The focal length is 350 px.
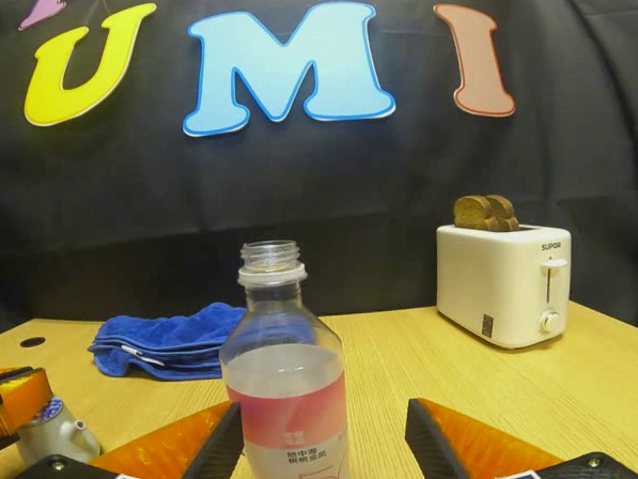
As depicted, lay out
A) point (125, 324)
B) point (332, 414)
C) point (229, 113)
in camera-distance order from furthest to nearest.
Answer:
point (229, 113) → point (125, 324) → point (332, 414)

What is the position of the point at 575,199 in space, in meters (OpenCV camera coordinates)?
(0.538, -0.107, 0.574)

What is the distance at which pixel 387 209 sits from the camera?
565 millimetres

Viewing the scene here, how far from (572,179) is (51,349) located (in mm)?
1075

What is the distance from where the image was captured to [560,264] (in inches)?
13.50

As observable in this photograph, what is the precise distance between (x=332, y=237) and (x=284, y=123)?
0.230 meters

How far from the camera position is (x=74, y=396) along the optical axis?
302 mm

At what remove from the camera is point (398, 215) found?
0.567m

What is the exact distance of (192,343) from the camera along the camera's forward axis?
0.391 meters

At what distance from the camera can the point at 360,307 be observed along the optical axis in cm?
59.2

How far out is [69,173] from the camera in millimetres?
527

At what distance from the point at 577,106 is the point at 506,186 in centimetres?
33.2

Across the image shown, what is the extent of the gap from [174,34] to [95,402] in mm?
703

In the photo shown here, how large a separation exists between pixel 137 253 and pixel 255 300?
0.497m

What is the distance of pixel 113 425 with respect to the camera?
257 millimetres

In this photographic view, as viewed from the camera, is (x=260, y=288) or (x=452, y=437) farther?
(x=260, y=288)

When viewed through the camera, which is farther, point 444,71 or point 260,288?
point 444,71

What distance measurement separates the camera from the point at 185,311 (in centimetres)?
57.2

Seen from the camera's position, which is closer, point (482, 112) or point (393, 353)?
point (393, 353)

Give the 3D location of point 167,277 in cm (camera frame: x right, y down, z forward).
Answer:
(-26.7, 7.2, 56.1)

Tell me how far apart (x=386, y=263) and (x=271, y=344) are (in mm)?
460

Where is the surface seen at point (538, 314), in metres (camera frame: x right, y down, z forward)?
(0.275, 0.102, 0.359)

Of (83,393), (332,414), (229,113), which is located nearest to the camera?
(332,414)
